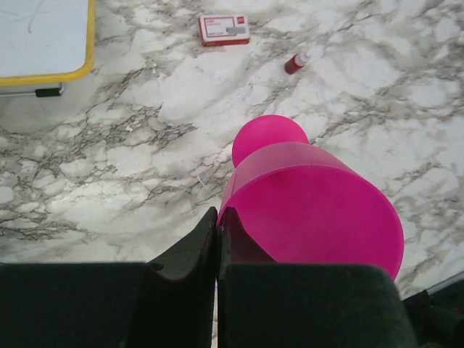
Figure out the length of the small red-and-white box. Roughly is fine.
Roughly 7 cm.
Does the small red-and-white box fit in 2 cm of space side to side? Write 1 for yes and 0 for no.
0
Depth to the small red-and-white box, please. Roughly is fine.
Looks like 40 cm.
